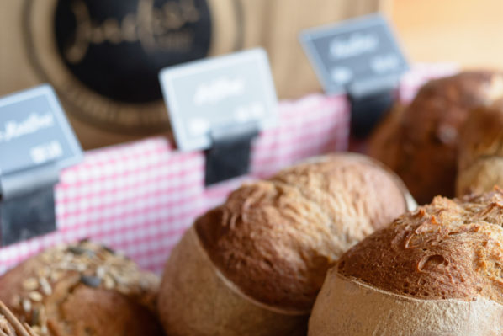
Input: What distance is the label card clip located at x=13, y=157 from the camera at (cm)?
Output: roughly 62.6 centimetres
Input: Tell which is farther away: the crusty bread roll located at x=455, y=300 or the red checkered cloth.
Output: the red checkered cloth
